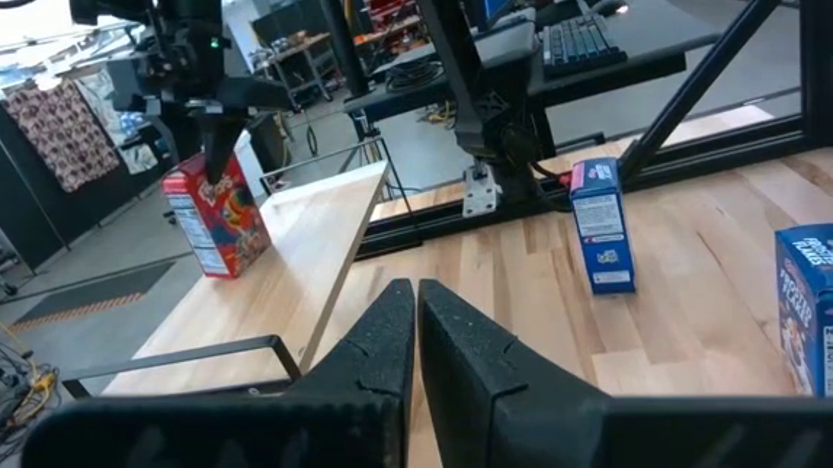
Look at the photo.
gripper advance to level with the red box seen at (x=217, y=212) (inches) ... 14.3
tool tip to the blue cereal box seen at (x=801, y=241) (inches) ... 12.2
the red box seen at (x=217, y=212) left/right of gripper ... left
